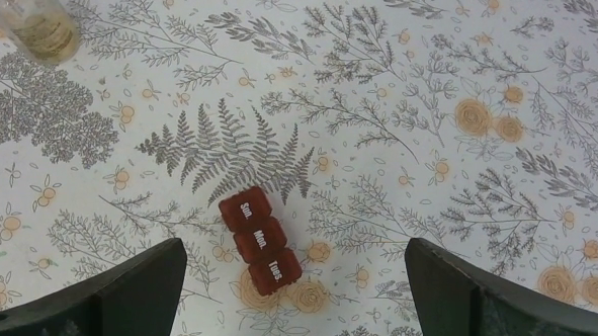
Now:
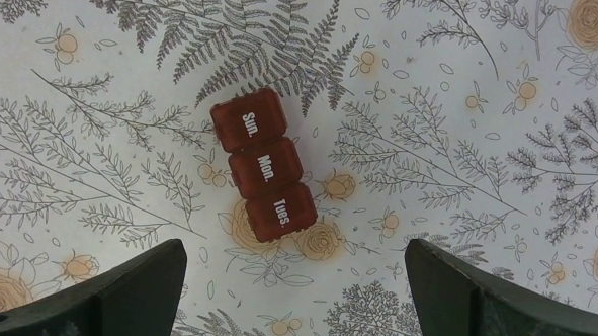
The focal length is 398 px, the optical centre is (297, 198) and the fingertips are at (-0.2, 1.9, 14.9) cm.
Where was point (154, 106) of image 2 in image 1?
[179, 210]
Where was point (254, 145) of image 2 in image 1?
[250, 224]
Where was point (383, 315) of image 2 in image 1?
out of view
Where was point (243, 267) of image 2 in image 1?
[252, 324]
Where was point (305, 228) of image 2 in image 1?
[294, 282]
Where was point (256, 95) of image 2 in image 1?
[248, 191]
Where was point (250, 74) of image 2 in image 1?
[243, 181]
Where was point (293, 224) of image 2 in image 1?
[285, 278]
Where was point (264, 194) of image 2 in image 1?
[261, 259]
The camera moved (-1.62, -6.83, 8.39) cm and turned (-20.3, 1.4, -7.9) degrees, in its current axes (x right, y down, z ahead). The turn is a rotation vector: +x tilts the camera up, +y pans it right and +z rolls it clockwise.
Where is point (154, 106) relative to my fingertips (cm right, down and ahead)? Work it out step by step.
Same point in image 1: (179, 210)
Lens distortion: small
Without the rotation = (179, 210) rotated by (20.3, -1.4, 7.9) degrees = (170, 45)
Shift in y = 45 - 106 = -61 px
Pixels from centre = 45 - 198 = -153 px
Depth = (focal length × move down - pixels from centre × move ahead) / shift = (398 × (-6.83) - (-153) × 8.39) / (-61) = (-2718.34 - (-1283.67)) / (-61) = -1434.67 / (-61) = 23.5 cm
Right of the camera = (x - centre x) × depth / focal length = (154 - 297) × 23.5 / 398 = -8.4 cm
Down from the camera = (y - centre y) × depth / focal length = (106 - 198) × 23.5 / 398 = -5.4 cm
From the fingertips = (right, down, depth) - fingertips = (-8.4, -5.4, 23.5) - (-0.2, 1.9, 14.9) = (-8.2, -7.3, 8.6) cm
Between the fingers? no
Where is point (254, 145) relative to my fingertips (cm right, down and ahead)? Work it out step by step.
Same point in image 1: (250, 224)
Lens distortion: small
Without the rotation = (250, 224) rotated by (20.3, -1.4, 7.9) degrees = (245, 72)
Shift in y = 72 - 145 = -73 px
Pixels from centre = 72 - 198 = -126 px
Depth = (focal length × move down - pixels from centre × move ahead) / shift = (398 × (-6.83) - (-126) × 8.39) / (-73) = (-2718.34 - (-1057.14)) / (-73) = -1661.2 / (-73) = 22.8 cm
Right of the camera = (x - centre x) × depth / focal length = (254 - 297) × 22.8 / 398 = -2.5 cm
Down from the camera = (y - centre y) × depth / focal length = (145 - 198) × 22.8 / 398 = -3.0 cm
From the fingertips = (right, down, depth) - fingertips = (-2.5, -3.0, 22.8) - (-0.2, 1.9, 14.9) = (-2.3, -4.9, 7.9) cm
Between the fingers? no
